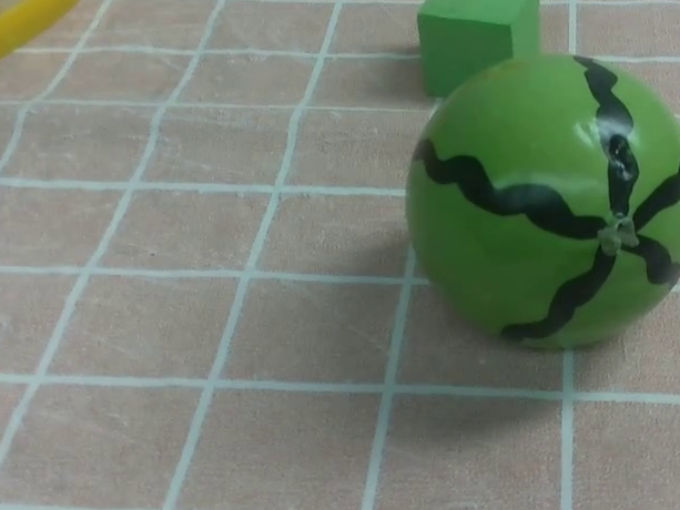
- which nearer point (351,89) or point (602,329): point (602,329)
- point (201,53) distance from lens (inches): 16.2
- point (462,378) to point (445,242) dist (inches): 2.0
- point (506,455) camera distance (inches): 10.2
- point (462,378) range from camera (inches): 11.0
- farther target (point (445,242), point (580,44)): point (580,44)
